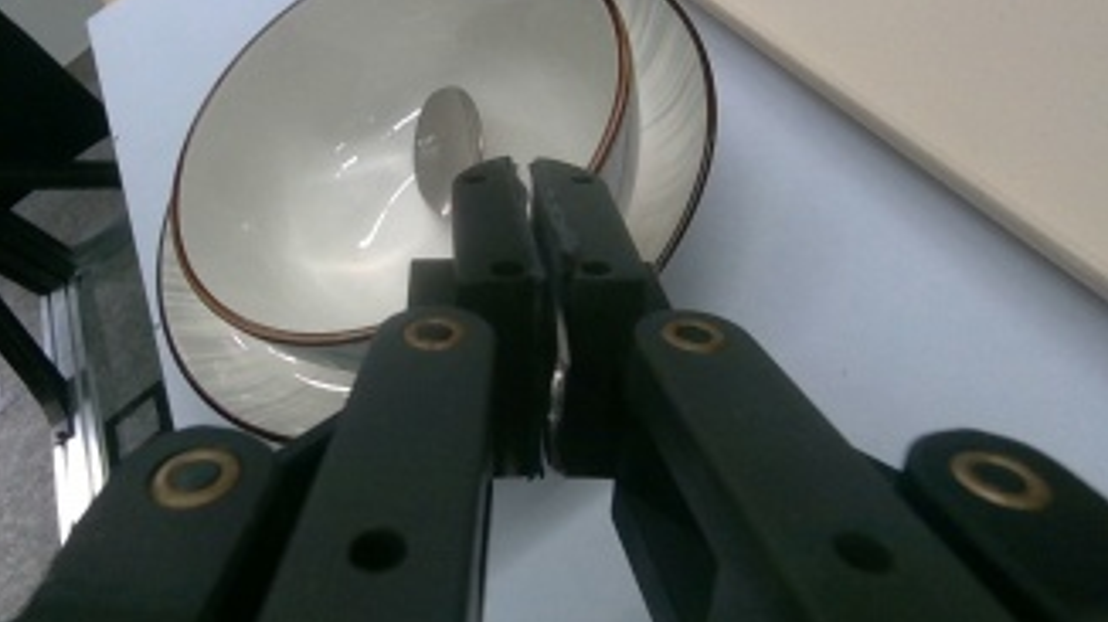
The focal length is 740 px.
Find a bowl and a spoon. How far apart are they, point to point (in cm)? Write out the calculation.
Bowl: at (470, 11), depth ≈ 20.1 cm
Spoon: at (450, 127), depth ≈ 20.5 cm
Gap across the image ≈ 3.2 cm
Depth gap = 20.5 − 20.1 = 0.4 cm
Straight-line distance = √(gap across the image² + depth gap²) = √(3.2² + 0.4²) = 3.2 cm
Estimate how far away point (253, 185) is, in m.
0.204
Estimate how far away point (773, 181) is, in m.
0.208
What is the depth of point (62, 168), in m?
1.379
